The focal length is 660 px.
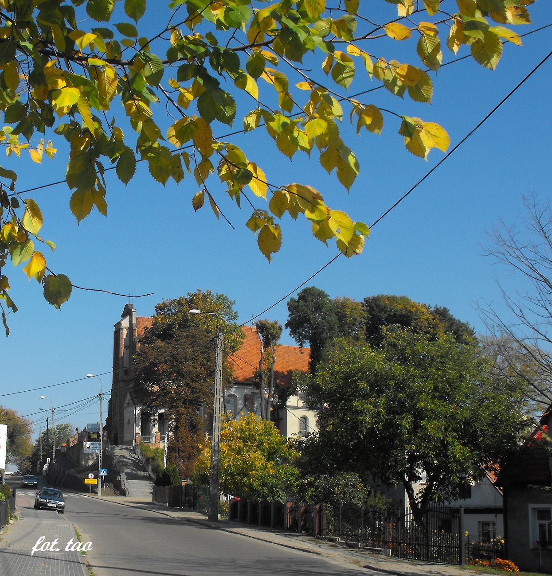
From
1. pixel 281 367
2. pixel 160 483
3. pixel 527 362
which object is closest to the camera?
pixel 527 362

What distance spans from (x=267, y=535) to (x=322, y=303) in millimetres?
34248

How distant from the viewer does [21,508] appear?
3638cm

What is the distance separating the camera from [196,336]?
56.5m

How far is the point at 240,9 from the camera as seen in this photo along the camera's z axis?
11.8 ft

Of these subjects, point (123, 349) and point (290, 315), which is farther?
point (123, 349)

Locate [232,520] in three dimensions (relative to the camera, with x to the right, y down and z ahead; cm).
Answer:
(-210, 1123, 3197)

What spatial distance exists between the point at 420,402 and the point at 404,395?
1029 millimetres

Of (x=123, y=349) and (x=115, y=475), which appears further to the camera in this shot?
(x=123, y=349)

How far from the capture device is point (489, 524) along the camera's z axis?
95.6 ft

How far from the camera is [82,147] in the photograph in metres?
3.99

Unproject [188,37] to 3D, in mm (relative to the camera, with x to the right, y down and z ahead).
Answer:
(-532, -1518, 4016)

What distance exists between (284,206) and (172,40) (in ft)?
4.26

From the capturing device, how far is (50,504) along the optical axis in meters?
34.8

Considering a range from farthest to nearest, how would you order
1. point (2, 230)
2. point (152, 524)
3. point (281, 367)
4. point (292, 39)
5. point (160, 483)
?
point (281, 367)
point (160, 483)
point (152, 524)
point (2, 230)
point (292, 39)

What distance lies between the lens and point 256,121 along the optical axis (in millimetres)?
4207

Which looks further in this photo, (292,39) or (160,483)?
(160,483)

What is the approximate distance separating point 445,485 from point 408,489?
1.42 metres

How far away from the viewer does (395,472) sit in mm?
22078

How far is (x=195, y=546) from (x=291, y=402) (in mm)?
44502

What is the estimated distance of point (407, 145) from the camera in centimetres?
375

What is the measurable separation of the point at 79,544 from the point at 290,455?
47.4 feet

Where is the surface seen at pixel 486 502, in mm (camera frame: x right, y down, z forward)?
(9902, 10122, 31203)
